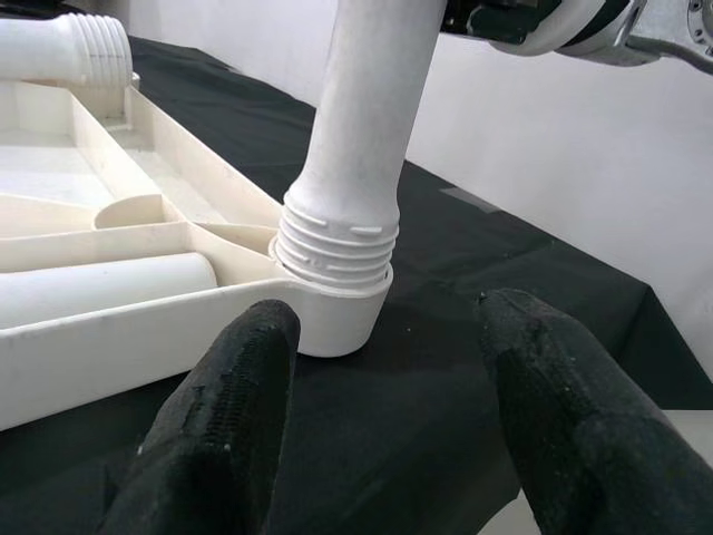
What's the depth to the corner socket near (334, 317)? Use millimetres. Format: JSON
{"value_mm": 237}
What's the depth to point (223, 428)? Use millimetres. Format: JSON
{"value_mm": 61}
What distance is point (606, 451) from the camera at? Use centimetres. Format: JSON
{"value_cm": 5.7}
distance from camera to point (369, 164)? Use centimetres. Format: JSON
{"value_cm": 21.2}
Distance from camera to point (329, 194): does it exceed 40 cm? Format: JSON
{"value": false}
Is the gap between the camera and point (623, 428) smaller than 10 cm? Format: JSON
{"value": true}
